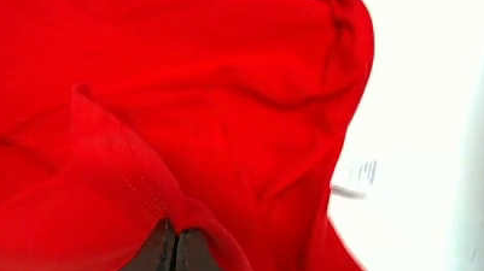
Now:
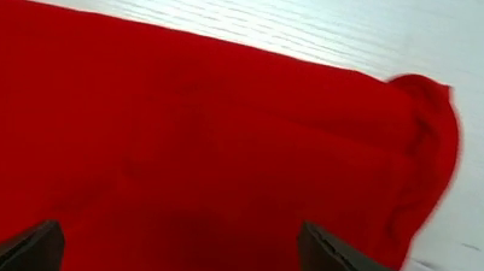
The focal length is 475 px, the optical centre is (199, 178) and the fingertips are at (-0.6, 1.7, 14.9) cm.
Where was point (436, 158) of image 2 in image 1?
[354, 46]
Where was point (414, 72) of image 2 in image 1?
out of view
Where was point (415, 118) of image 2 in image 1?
[334, 21]
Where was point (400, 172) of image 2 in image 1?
[326, 67]
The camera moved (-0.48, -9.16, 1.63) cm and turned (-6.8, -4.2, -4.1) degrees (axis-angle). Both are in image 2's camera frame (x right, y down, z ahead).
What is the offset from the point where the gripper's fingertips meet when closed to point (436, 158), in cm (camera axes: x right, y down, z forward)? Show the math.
Match in image 1: (354, 46)
Lens distortion: small
Corrected for the turn = (354, 46) rotated by (6.8, 4.2, 4.1) degrees = (413, -8)
Parallax in y = -8 − 158 = -166 px
Pixels from centre = -8 − 178 = -186 px
Depth = (focal length × move down − pixels from centre × move ahead) / parallax = (475 × (-9.16) − (-186) × 1.63) / (-166) = (-4351 − (-303.18)) / (-166) = -4047.82 / (-166) = 24.4 cm
Right of the camera = (x − centre x) × depth / focal length = (436 − 199) × 24.4 / 475 = 12.2 cm
Down from the camera = (y − centre y) × depth / focal length = (158 − 178) × 24.4 / 475 = -1.0 cm
From the fingertips = (right, down, depth) − fingertips = (12.2, -1.0, 24.4) − (-0.6, 1.7, 14.9) = (12.8, -2.7, 9.5) cm
If I closed now, would that point be between the fingertips? no
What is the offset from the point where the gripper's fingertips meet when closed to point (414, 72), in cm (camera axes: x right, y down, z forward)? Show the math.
Match in image 1: out of view, so can't triangulate
Estimated depth ≈ 25.9 cm
Right of the camera ≈ 11.9 cm
Down from the camera ≈ -5.8 cm
From the fingertips = (right, down, depth) − fingertips = (11.9, -5.8, 25.9) − (-0.6, 1.7, 14.9) = (12.5, -7.5, 11.0) cm
If I closed now, would that point be between the fingertips? no
